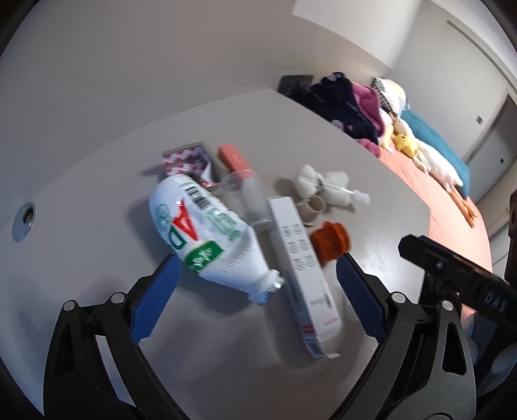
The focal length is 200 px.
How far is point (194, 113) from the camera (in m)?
0.314
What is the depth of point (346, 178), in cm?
24.9
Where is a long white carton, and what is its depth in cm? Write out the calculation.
Location: (300, 265)
Opposite edges: (287, 282), (322, 271)
Size in pixels = √((322 − 287)² + (282 − 271)²) = 37 px
True size ≈ 3.3 cm
Depth = focal length × true size ÷ size in pixels = 200 × 3.3 ÷ 37 = 17.8 cm
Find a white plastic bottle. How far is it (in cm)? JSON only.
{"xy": [206, 235], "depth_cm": 16.0}
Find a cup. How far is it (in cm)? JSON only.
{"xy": [248, 197], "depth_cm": 21.3}
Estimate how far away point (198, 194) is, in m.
0.175
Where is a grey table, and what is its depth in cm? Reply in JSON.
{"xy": [371, 161], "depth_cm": 35.7}
